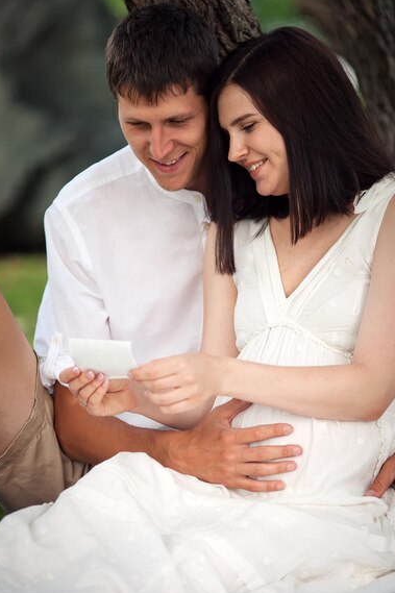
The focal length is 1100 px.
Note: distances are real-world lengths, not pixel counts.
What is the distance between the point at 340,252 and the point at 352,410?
536mm

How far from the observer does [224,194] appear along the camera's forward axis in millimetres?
3790

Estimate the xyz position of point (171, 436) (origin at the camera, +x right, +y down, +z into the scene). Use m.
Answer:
(-0.09, 0.47, 3.67)

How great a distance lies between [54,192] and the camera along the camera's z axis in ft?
34.4

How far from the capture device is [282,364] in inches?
136

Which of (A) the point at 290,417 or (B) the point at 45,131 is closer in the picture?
(A) the point at 290,417

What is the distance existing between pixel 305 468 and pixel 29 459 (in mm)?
1070

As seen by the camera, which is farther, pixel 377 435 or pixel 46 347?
pixel 46 347

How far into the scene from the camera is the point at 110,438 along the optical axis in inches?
155

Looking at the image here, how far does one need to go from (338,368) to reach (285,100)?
886 millimetres

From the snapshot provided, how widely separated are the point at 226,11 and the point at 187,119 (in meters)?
0.77

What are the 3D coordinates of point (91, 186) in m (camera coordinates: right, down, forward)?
(-0.41, -0.43, 4.23)

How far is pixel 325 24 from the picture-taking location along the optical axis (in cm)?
552

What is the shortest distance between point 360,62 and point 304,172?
1.77 m

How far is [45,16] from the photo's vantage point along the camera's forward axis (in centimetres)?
1060

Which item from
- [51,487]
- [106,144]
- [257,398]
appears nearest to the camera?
[257,398]

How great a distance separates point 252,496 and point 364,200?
1005mm

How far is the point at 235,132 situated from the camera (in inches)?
140

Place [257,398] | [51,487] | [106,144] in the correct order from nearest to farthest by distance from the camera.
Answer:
[257,398]
[51,487]
[106,144]

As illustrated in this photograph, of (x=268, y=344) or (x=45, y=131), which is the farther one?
(x=45, y=131)

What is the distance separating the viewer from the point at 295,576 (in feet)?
10.1

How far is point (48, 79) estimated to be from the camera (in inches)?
417

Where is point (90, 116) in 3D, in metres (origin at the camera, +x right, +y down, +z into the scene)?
(-1.02, -1.72, 10.49)
